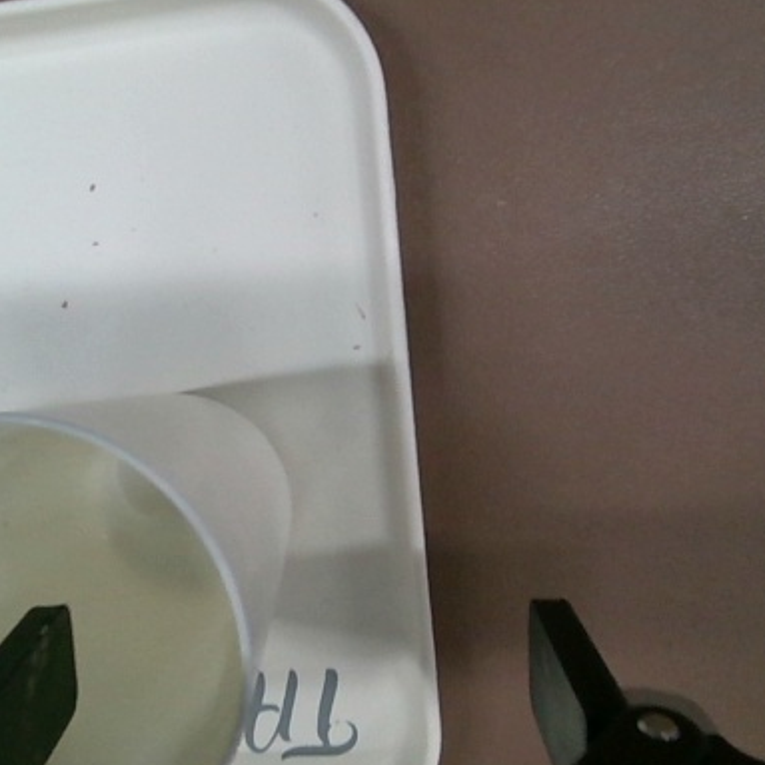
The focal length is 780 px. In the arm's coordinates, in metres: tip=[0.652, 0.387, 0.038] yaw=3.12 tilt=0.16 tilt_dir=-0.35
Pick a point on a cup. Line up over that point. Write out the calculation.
Cup: pixel (136, 512)
Where the gripper would land: (301, 616)
Offset right in the picture ≈ -0.052 m
Offset up in the picture ≈ 0.010 m
Picture right, in the arm's axes = (cos(yaw), sin(yaw)) = (cos(3.12), sin(3.12)) = (-1.000, 0.022)
Picture up, in the arm's axes = (-sin(yaw), cos(yaw)) = (-0.022, -1.000)
Move = offset right × picture right + offset up × picture up = -0.052 × (-1.000, 0.022) + 0.010 × (-0.022, -1.000) = (0.052, -0.011) m
Target = tip + move = (0.652, 0.387) + (0.052, -0.011) = (0.704, 0.376) m
Length of the move = √(0.052² + (-0.011)²) = 0.053 m
Lined up to begin with (within 0.02 m)? 0.053 ≥ 0.02, so no
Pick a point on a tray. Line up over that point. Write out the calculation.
Tray: pixel (114, 190)
Where the gripper would land: (301, 616)
Offset right in the picture ≈ -0.055 m
Offset up in the picture ≈ 0.095 m
Picture right, in the arm's axes = (cos(yaw), sin(yaw)) = (cos(3.12), sin(3.12)) = (-1.000, 0.022)
Picture up, in the arm's axes = (-sin(yaw), cos(yaw)) = (-0.022, -1.000)
Move = offset right × picture right + offset up × picture up = -0.055 × (-1.000, 0.022) + 0.095 × (-0.022, -1.000) = (0.053, -0.096) m
Target = tip + move = (0.652, 0.387) + (0.053, -0.096) = (0.705, 0.291) m
Length of the move = √(0.053² + (-0.096)²) = 0.110 m
Lined up to begin with (within 0.02 m)? 0.110 ≥ 0.02, so no
